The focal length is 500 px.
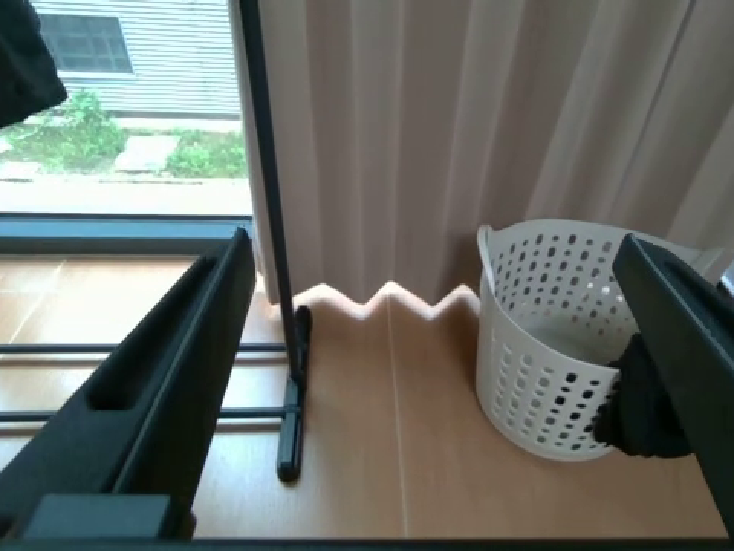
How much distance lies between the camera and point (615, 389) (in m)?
0.755

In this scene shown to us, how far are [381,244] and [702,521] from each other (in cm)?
84.3

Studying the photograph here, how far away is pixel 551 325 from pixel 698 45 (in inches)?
25.03

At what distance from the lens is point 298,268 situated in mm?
1141

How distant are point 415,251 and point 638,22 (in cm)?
62.7

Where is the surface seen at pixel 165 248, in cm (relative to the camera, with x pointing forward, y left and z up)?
(141.4, 55.5, 7.4)

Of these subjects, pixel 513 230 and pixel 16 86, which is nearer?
pixel 16 86

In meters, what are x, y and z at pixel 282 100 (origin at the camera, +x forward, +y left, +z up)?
(0.951, 0.159, 0.333)

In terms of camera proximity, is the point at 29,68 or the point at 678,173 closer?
the point at 29,68

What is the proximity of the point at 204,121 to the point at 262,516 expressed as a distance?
92.0cm

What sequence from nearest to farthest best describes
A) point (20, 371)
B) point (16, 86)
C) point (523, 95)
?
point (16, 86), point (523, 95), point (20, 371)

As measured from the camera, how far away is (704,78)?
937mm

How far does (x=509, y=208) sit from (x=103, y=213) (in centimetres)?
107.0

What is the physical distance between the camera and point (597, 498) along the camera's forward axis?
0.932 metres

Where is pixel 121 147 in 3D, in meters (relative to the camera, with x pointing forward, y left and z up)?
(1.282, 0.614, 0.321)

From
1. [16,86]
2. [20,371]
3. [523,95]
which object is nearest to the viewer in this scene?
[16,86]

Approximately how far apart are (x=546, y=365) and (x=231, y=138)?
0.945 m

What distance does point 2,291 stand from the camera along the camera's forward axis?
1.321m

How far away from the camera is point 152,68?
3.901 feet

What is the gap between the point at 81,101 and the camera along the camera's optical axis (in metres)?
1.223

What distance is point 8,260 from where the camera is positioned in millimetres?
1404

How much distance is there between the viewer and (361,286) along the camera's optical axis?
114.3 centimetres

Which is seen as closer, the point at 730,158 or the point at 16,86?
the point at 16,86
